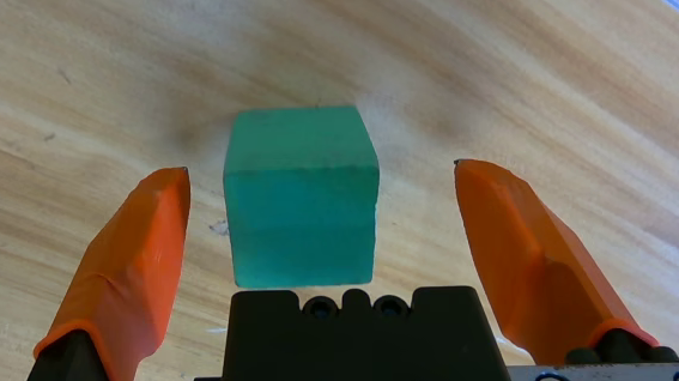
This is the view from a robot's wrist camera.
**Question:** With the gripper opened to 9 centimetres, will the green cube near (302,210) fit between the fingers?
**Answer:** yep

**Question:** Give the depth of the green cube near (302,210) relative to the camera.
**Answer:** 126 millimetres

